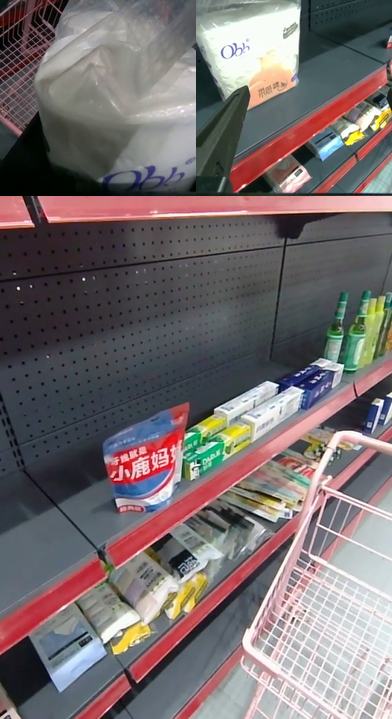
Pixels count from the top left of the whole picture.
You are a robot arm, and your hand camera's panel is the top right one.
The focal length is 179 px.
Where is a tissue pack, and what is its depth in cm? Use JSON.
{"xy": [249, 46], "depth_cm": 26.6}
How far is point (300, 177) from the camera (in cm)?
64.0
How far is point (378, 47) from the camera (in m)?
0.516
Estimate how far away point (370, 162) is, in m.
1.110
